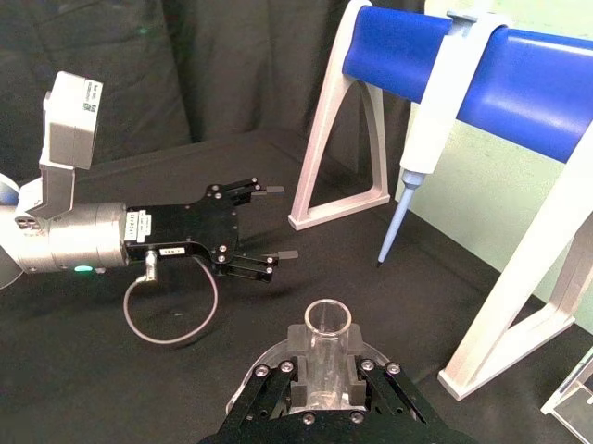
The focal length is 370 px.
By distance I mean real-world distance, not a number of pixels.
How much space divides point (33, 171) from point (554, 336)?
2.622ft

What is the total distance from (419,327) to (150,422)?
0.877 feet

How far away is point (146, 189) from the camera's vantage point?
1.976 ft

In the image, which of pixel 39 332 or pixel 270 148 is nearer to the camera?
pixel 39 332

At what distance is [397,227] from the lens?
0.340m

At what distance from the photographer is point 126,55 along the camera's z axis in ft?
1.959

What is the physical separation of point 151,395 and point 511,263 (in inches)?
12.32

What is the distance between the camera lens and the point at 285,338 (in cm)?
35.8

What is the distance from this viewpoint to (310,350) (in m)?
0.152

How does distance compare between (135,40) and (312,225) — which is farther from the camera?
(135,40)

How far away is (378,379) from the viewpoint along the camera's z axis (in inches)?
5.61

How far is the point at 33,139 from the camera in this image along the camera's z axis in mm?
610

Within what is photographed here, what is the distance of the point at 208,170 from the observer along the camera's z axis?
25.67 inches

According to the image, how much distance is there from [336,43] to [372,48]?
1.98 inches

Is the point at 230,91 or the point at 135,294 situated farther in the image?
the point at 230,91

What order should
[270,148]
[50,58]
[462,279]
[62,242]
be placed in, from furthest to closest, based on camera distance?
[270,148] > [50,58] > [462,279] > [62,242]

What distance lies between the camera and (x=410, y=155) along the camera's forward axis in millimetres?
299

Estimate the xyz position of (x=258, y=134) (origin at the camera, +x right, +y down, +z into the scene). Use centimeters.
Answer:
(-8.0, -18.8, 77.6)

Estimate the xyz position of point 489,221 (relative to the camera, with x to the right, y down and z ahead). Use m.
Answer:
(0.412, -0.003, 0.771)

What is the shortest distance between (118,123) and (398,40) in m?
0.519

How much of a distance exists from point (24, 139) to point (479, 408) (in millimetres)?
742

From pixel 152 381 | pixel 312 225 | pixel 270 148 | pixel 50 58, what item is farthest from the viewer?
pixel 270 148

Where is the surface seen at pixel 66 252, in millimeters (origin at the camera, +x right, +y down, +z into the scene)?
(-184, 24, 290)
